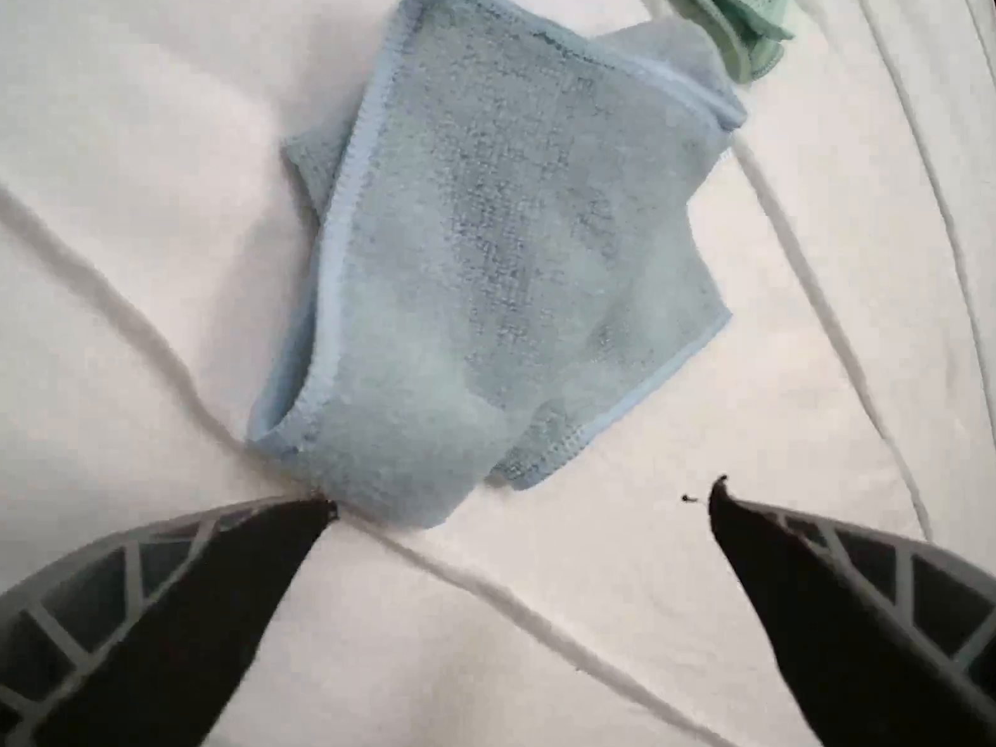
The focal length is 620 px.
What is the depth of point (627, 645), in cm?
21.4
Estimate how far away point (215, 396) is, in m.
0.133
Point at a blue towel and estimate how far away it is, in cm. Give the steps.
Position in the image: (509, 280)
Opposite edges: (473, 487), (534, 15)
Size in the image = √((534 - 473)² + (487 - 15)²) = 476 px
Physical size ≈ 12.2 cm
Distance from the camera = focal length × physical size / size in the image = 620 × 12.2 / 476 = 15.9 cm
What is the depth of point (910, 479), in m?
0.424
